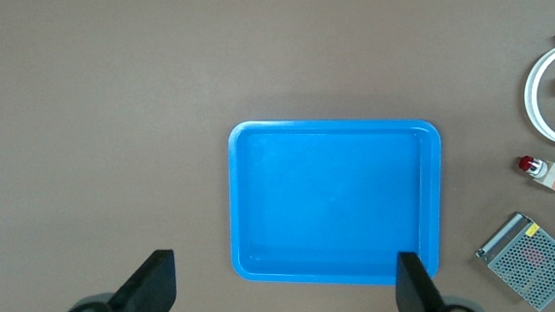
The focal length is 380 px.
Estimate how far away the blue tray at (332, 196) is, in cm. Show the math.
True size ≈ 33.1 cm
Opposite edges: (230, 203), (438, 201)
Size in pixels = √((438 − 230)² + (203 − 201)²) = 208 px
Distance = focal length × true size ÷ size in pixels = 380 × 33.1 ÷ 208 = 60.5 cm
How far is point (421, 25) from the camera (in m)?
0.600
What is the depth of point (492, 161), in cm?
60.7
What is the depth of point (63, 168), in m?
0.658
